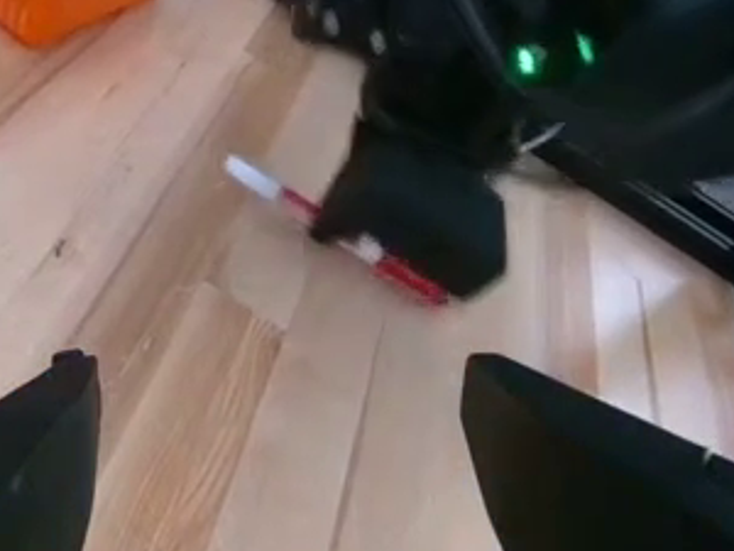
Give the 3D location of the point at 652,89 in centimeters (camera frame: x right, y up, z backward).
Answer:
(7.6, 5.1, -23.3)

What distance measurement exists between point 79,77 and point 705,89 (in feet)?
0.916

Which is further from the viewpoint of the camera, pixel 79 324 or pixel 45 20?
pixel 45 20

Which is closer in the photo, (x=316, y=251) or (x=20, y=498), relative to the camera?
(x=20, y=498)

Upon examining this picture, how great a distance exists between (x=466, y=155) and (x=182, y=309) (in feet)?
0.433

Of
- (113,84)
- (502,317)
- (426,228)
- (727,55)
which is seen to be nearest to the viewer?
(727,55)

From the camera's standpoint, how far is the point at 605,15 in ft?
0.756

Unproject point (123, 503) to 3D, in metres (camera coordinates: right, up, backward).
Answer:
(-0.082, -0.077, -0.258)

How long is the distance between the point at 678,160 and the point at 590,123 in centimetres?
2.9

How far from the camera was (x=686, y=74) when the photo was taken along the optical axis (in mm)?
230

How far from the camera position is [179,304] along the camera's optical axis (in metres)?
0.326

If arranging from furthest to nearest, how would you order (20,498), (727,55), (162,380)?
(162,380), (727,55), (20,498)

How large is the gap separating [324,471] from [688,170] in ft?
0.549

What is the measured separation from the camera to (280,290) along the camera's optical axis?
0.366 m

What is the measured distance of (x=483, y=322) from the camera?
1.452 feet

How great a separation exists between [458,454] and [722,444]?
8.26 inches

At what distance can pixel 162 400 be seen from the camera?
0.292 m

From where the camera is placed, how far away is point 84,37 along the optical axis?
0.400 m

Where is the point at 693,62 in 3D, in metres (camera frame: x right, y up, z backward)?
(0.085, 0.057, -0.228)

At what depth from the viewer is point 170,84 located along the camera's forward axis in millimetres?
416

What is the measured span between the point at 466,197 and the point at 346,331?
0.341 feet

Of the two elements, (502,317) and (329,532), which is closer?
(329,532)

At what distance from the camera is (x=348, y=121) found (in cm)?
49.2
